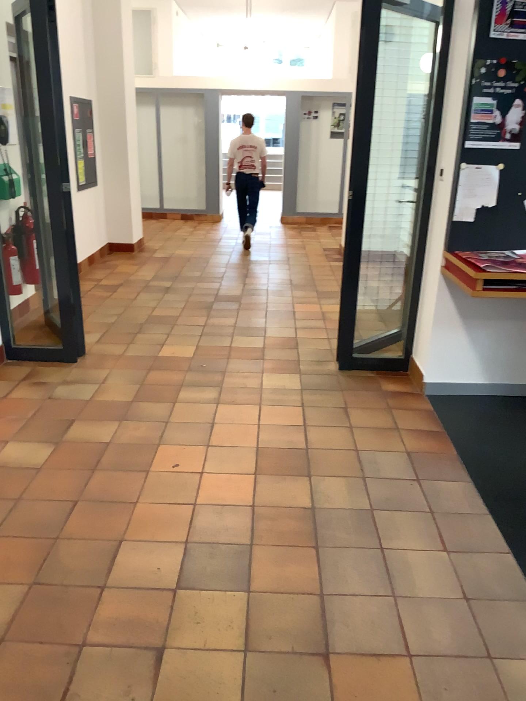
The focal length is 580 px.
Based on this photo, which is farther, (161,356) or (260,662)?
(161,356)

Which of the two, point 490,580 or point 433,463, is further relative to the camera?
point 433,463

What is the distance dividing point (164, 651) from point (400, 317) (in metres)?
3.41

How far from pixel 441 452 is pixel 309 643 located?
1423mm

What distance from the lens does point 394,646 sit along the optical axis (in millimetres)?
1830

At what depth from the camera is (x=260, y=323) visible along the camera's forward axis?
4.87 m

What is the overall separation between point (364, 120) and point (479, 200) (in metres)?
0.86

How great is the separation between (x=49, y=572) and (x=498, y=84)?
10.1 feet

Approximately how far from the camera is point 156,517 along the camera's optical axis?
241cm

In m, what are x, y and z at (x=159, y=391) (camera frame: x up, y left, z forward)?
(-0.30, 0.63, 3.58)

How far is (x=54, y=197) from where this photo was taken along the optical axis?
373 cm

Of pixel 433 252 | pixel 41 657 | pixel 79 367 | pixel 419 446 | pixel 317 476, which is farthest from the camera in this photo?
pixel 79 367

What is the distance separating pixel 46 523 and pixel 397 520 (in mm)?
1430

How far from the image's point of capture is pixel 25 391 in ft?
11.7

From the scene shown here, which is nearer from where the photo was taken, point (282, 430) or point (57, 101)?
point (282, 430)

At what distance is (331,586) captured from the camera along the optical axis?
6.77 ft

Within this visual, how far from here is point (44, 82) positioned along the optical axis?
3.46 m

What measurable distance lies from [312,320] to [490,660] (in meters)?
3.40

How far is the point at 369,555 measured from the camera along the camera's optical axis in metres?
2.22

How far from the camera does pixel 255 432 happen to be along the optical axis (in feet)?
10.2

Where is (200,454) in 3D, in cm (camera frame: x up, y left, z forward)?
(-55, 31, 289)

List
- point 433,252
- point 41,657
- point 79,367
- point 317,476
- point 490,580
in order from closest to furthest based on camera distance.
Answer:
point 41,657 < point 490,580 < point 317,476 < point 433,252 < point 79,367

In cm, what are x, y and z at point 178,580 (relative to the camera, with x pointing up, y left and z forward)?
(-84, 30, 207)
